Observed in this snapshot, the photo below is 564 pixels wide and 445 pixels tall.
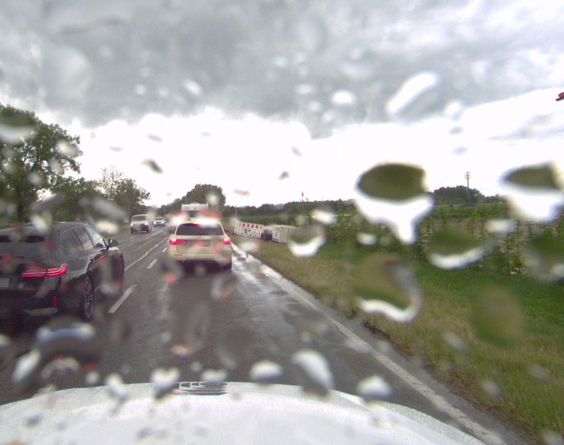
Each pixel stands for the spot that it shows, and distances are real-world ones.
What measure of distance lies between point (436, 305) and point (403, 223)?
336 inches

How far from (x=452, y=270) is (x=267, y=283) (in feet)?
18.7

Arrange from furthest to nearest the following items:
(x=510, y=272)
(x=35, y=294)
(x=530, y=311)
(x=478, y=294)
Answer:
(x=510, y=272) → (x=478, y=294) → (x=530, y=311) → (x=35, y=294)

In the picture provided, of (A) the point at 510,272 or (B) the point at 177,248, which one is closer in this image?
(B) the point at 177,248

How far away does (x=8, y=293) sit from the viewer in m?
4.49

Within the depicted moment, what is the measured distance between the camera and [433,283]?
12114 mm

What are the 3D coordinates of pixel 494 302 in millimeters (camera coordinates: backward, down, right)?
(-9863, 1520, 3946)

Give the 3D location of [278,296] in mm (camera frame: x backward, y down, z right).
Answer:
(-8464, 1356, -138)

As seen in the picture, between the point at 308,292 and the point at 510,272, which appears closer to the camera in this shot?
the point at 308,292

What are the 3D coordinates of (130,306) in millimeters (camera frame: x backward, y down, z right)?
(-7329, 1426, -2620)

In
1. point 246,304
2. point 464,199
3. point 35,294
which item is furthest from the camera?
point 464,199

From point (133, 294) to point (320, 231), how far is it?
742 inches

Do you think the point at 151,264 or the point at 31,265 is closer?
the point at 31,265

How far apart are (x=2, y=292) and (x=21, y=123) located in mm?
39387

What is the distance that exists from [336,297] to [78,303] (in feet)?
14.1

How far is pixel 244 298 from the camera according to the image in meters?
8.19

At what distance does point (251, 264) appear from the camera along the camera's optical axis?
46.1 feet

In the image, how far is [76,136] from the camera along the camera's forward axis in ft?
129

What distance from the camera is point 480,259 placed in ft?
42.9

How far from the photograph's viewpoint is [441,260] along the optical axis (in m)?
14.6

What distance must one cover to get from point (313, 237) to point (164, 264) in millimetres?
15710

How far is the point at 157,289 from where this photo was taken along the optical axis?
29.7 feet

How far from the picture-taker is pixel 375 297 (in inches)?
312
